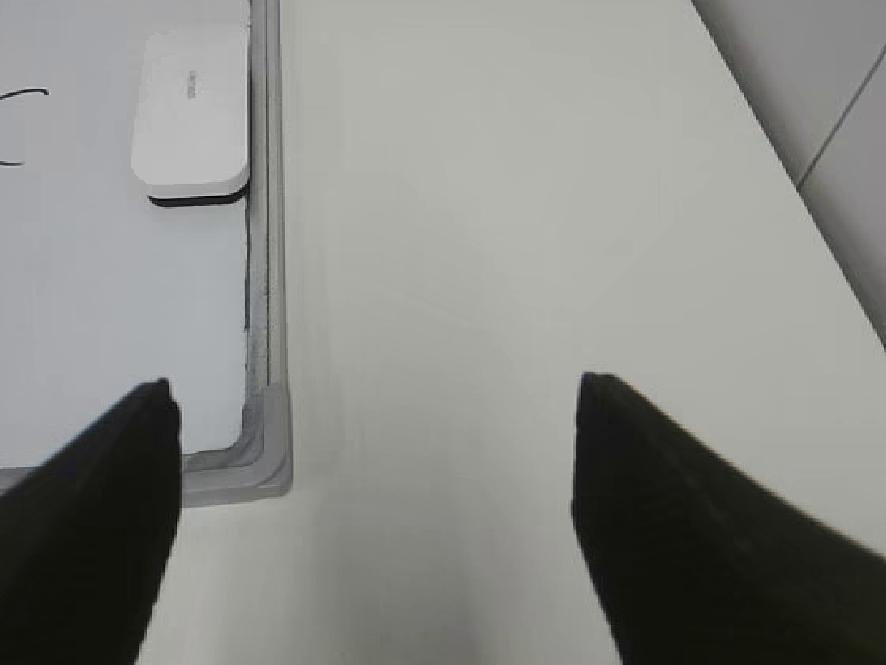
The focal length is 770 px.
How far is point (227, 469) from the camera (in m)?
0.327
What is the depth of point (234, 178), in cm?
41.4
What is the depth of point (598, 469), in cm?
10.9
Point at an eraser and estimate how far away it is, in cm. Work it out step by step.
Position in the image: (193, 111)
Opposite edges: (136, 113), (249, 113)
Size in the image = 249 - 136 = 113 px
Physical size ~ 6.5 cm
Distance from the camera = focal length * physical size / size in the image = 770 * 6.5 / 113 = 44.3 cm
